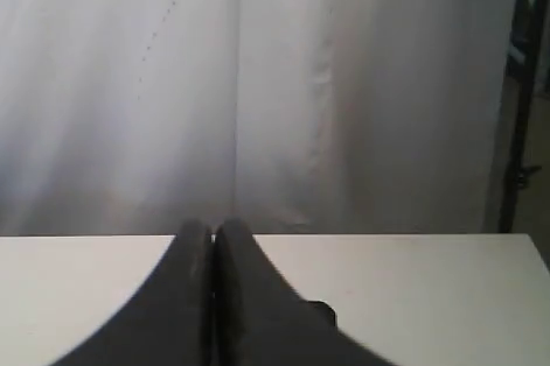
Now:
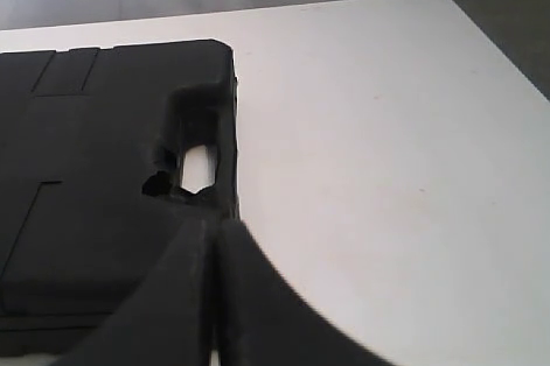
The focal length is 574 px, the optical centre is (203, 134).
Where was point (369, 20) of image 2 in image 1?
[461, 265]
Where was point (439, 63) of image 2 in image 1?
[525, 333]
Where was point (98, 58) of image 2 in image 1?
hidden
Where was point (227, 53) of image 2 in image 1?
[335, 324]
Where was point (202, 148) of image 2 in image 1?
out of view
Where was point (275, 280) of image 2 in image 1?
on the gripper
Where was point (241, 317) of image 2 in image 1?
on the gripper
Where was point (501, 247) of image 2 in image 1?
out of view
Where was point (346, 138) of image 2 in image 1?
out of view
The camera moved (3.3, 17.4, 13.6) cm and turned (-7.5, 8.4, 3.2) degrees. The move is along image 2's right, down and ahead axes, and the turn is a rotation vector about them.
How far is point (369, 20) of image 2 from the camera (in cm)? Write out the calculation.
Same point in image 1: (461, 265)
Lens distortion: small
Without the rotation = (461, 265) rotated by (7.5, -8.4, -3.2) degrees = (366, 172)
Parallax in y = 172 - 20 = 152 px
Pixels from centre = 172 - 134 = 38 px
Depth = (focal length × move down - pixels from centre × move ahead) / parallax = (574 × 17.4 - 38 × 13.6) / 152 = (9987.6 - 516.8) / 152 = 9470.8 / 152 = 62.3 cm
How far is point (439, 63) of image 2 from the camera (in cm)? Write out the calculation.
Same point in image 1: (525, 333)
Lens distortion: small
Without the rotation = (525, 333) rotated by (7.5, -8.4, -3.2) degrees = (421, 228)
Parallax in y = 228 - 63 = 165 px
Pixels from centre = 228 - 134 = 94 px
Depth = (focal length × move down - pixels from centre × move ahead) / parallax = (574 × 17.4 - 94 × 13.6) / 165 = (9987.6 - 1278.4) / 165 = 8709.2 / 165 = 52.8 cm
